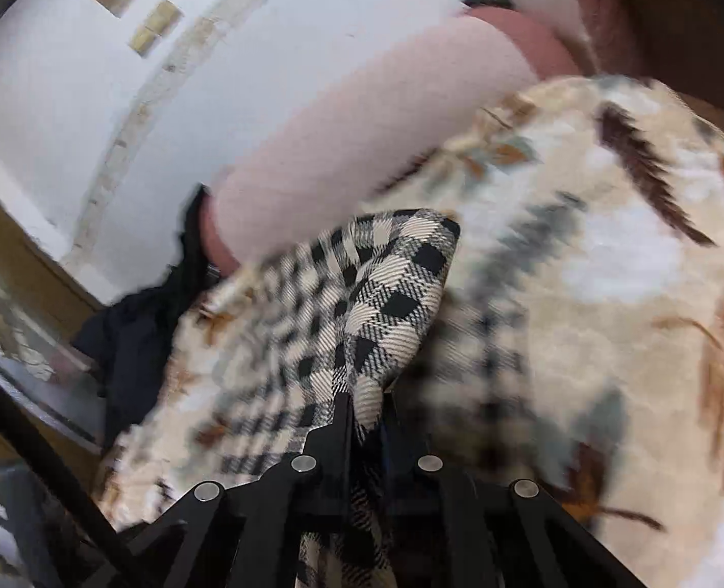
Seen from the camera, point <482, 358> lies at a depth of 207 mm.
Point <489, 258> and point <462, 162> differ in depth, and the closer of them is point <489, 258>.
The distance between the lens and point <168, 210> is 857 mm.
The camera sees point <124, 253> at a depth of 967 mm.
